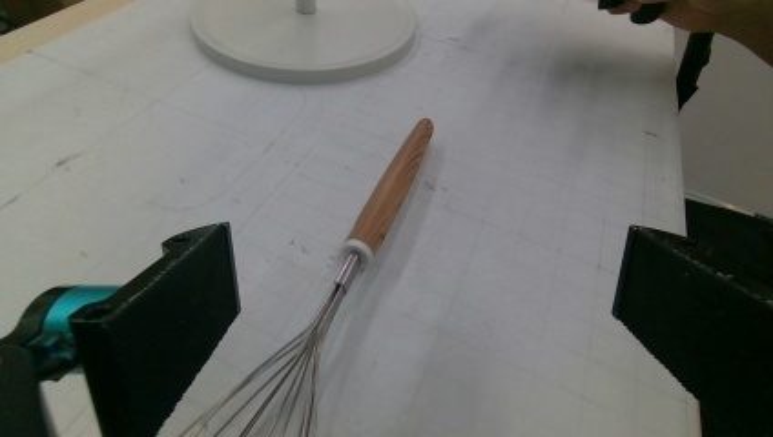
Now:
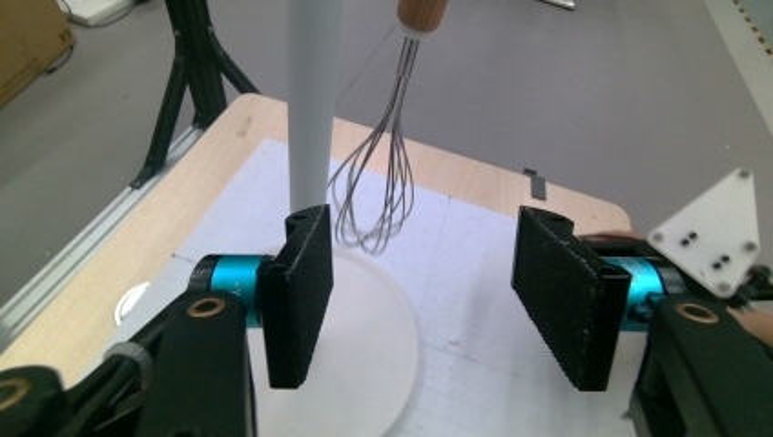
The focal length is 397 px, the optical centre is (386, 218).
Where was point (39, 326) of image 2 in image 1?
[76, 41]
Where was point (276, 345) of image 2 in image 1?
on the gripper
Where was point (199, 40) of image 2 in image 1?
out of view
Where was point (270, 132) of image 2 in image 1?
out of view
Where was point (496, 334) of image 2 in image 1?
[522, 106]
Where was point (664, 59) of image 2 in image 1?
hidden
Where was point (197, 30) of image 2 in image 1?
out of view
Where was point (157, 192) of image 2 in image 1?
out of view
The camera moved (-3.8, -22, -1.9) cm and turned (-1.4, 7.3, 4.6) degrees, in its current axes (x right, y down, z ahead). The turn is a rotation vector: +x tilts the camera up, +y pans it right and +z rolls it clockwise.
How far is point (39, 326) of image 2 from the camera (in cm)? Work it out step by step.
Match in image 1: (76, 41)
Lens distortion: small
With the camera's turn undone = (76, 41) rotated by (1.4, -7.3, -4.6) degrees = (-36, 38)
Shift in y = 38 - 326 = -288 px
Pixels from centre = 38 - 218 = -180 px
Depth = (focal length · move down - pixels from centre · move ahead) / shift = (397 · (-22) - (-180) · (-1.9)) / (-288) = (-8734 - 342) / (-288) = -9076 / (-288) = 31.5 cm
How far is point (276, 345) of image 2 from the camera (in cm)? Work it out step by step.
Match in image 1: it moves with the camera, so can't triangulate
Estimated depth ≈ 8.1 cm
